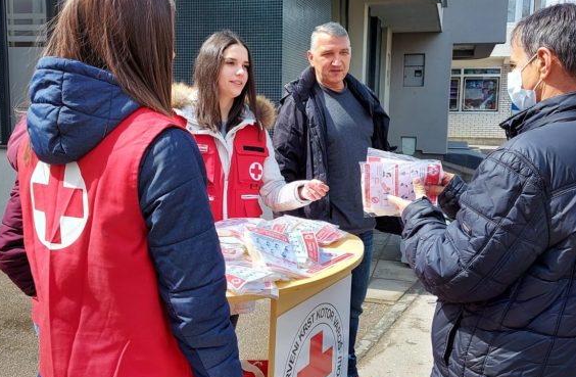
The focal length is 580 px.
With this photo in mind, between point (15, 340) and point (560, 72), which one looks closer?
point (560, 72)

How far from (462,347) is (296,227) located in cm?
70

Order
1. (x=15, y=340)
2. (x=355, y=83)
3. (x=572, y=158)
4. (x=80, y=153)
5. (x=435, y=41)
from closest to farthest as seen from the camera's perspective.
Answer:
(x=80, y=153) → (x=572, y=158) → (x=355, y=83) → (x=15, y=340) → (x=435, y=41)

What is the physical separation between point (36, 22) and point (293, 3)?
2824 millimetres

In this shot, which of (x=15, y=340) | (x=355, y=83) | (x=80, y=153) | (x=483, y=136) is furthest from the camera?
(x=483, y=136)

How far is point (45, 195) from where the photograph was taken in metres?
1.30

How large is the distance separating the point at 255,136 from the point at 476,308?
1.30m

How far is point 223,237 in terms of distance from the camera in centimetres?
192

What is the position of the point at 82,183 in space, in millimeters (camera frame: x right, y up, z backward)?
(-439, 11, -1224)

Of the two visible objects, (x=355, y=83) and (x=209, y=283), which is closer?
(x=209, y=283)

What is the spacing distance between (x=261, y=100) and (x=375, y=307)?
247 centimetres

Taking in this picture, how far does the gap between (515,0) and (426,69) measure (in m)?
13.8

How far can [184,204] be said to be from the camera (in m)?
1.22

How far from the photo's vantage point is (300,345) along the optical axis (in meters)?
2.09

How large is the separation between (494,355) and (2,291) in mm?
4181

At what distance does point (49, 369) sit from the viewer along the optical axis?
1.35m

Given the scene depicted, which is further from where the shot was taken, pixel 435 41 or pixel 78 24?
pixel 435 41

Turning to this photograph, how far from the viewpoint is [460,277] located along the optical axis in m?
1.56

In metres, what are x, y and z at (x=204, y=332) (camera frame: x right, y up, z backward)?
(-0.18, -0.31, -1.27)

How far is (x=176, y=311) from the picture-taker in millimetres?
1254

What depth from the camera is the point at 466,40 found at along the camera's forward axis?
46.7 ft

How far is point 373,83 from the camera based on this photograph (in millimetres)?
11534

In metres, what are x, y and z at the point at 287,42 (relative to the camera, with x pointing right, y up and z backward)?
(-0.01, 1.30, -5.14)
